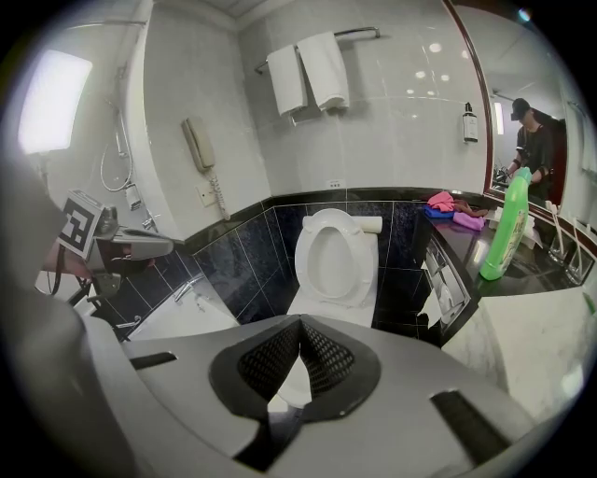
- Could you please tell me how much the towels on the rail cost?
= I'm sorry, but the price of the towels can't be told from a photo.
- Of the spot at (295,293) and the toilet seat @ (336,217), which one is farther from the camera?
= spot at (295,293)
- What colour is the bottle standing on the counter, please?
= Bright green
- i need the depth for the spot at (226,199)
[cm] Just the number.
= 57.3
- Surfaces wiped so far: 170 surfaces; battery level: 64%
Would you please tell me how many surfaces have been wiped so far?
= So far, 170 surfaces have been wiped.
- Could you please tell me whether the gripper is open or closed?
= Slightly open
- For this image, determine the depth of the spot at (346,266). [cm] Just the number.
= 58.0
